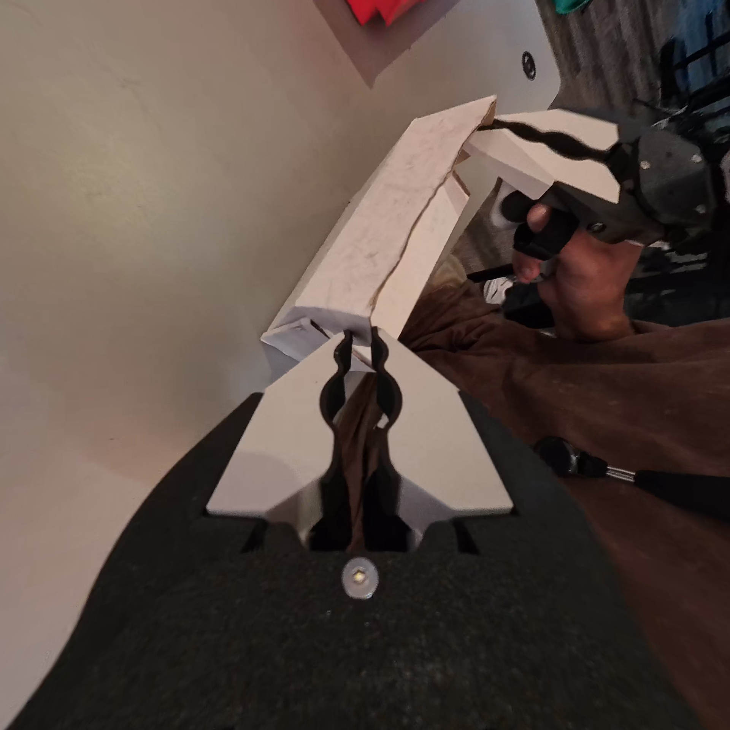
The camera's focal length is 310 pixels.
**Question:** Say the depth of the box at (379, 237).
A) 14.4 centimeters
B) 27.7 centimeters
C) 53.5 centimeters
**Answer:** A

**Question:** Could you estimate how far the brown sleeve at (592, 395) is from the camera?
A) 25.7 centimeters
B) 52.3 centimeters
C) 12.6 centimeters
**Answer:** A

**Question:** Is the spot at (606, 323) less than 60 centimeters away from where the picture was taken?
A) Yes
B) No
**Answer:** A

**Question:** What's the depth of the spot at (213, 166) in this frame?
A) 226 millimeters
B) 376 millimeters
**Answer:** A

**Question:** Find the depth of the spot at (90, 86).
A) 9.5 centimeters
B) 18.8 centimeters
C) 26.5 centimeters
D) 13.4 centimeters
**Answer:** B

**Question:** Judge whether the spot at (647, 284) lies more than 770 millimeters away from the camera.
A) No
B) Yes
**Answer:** B

